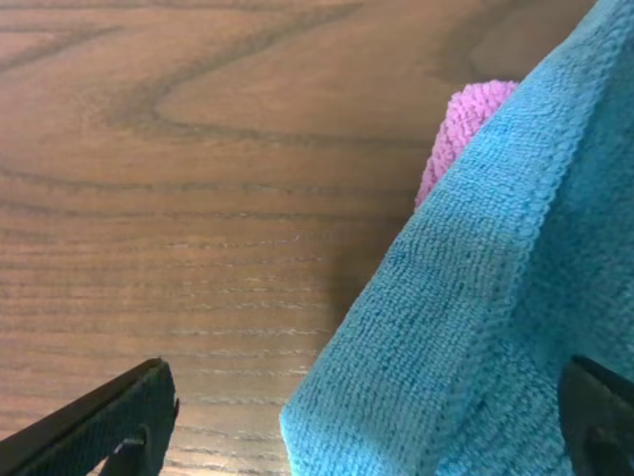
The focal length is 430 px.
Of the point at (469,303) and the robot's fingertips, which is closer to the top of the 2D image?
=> The point at (469,303)
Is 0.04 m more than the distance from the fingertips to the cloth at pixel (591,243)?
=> No
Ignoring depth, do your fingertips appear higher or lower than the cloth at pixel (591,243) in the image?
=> Lower
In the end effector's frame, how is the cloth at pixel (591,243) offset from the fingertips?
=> Right by 0.064 m / up by 0.020 m / forward by 0.035 m
